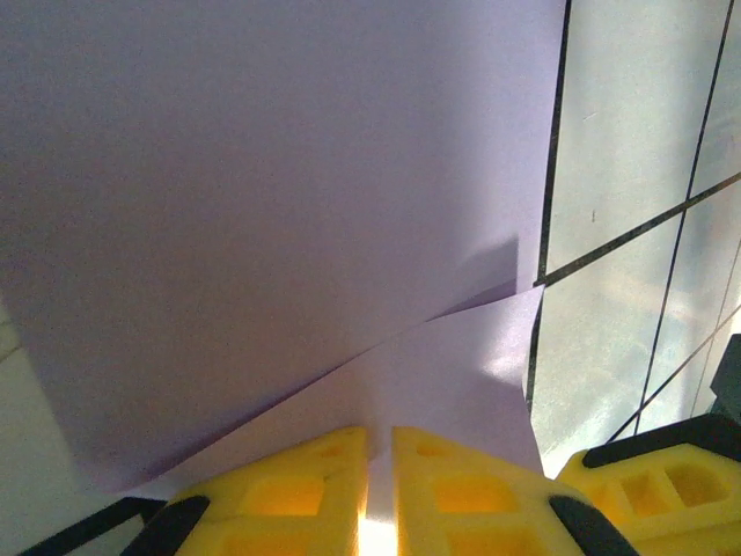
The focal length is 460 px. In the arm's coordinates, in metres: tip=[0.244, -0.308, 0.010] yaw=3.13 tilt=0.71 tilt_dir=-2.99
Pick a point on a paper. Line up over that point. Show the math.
Paper: at (258, 188)
Where the gripper would land: (370, 444)
Offset right in the picture ≈ -0.020 m
Offset up in the picture ≈ 0.054 m
Picture right, in the arm's axes = (cos(yaw), sin(yaw)) = (cos(3.13), sin(3.13)) = (-1.000, 0.012)
Picture up, in the arm's axes = (-sin(yaw), cos(yaw)) = (-0.012, -1.000)
Move = offset right × picture right + offset up × picture up = -0.020 × (-1.000, 0.012) + 0.054 × (-0.012, -1.000) = (0.019, -0.054) m
Target = tip + move = (0.244, -0.308) + (0.019, -0.054) = (0.263, -0.362) m
Distance to move = √(0.019² + (-0.054)²) = 0.057 m
Lined up already (within 0.02 m)? 0.057 ≥ 0.02, so no
